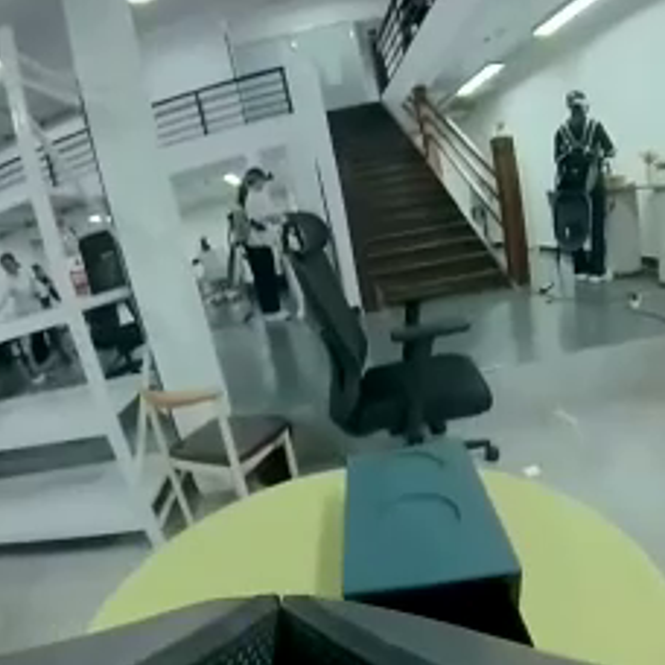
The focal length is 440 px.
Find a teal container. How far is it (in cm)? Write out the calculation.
Pixel: (424, 517)
Endpoints: (346, 535), (510, 541)
Span in pixels = sqrt((510 - 346)**2 + (541 - 535)**2) = 164 px
True span ~ 14.9 cm
Depth = focal length * true span / span in pixels = 440 * 14.9 / 164 = 40.0 cm
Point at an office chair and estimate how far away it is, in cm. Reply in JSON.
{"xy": [386, 383], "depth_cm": 158.7}
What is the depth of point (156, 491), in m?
1.75
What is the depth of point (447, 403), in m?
1.40
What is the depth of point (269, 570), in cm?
48.5
